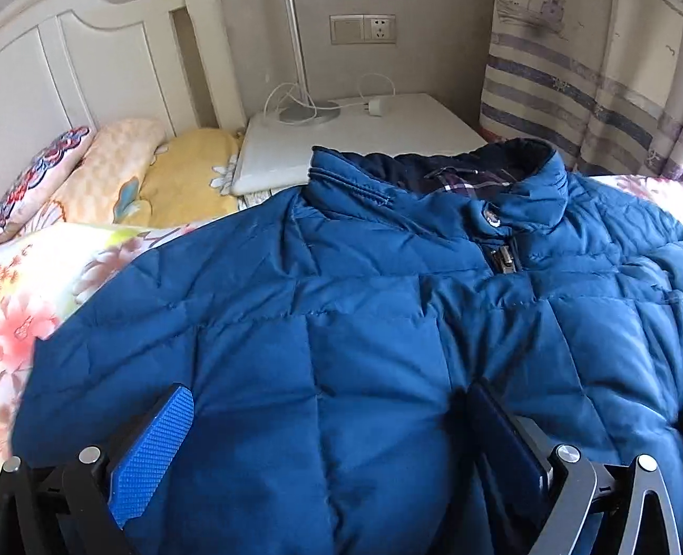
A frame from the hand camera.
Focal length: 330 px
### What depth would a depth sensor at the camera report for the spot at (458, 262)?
15.9 centimetres

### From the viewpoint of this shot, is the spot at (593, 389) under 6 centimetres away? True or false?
false

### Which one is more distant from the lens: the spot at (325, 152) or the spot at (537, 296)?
the spot at (325, 152)

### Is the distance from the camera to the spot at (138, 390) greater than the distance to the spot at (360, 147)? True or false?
false

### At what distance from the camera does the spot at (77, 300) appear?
19.0 centimetres

